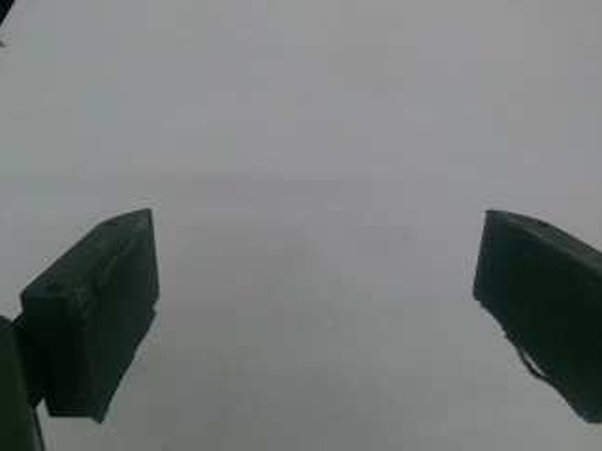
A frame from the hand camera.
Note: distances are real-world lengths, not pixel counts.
### From the point at <476, 183>, how far is the point at <57, 196>? Roughly is fine. Use a full sentence.
Going straight from the point at <476, 183> to the point at <57, 196> covers 18 centimetres.

### From the point at <183, 222>, how far is the point at <328, 218>? Roughly is fine. Use a full sentence.
Going straight from the point at <183, 222> to the point at <328, 218> covers 6 centimetres.

### From the point at <471, 331>, how far is the point at <174, 288>? Roughly is fine. Use a full sentence.
Going straight from the point at <471, 331> to the point at <174, 288> covers 11 centimetres.

### How far away from the viewer does the point at <57, 196> sit? Roughly is fine. Use a full sentence.
The depth of the point at <57, 196> is 16 centimetres.

### How far back from the lens is the point at <471, 331>? Roughly is fine. Use a full sentence.
Seen from the camera, the point at <471, 331> lies at a depth of 15 centimetres.

### The point at <328, 218> nearer to the lens than the point at <46, 264>?
nope

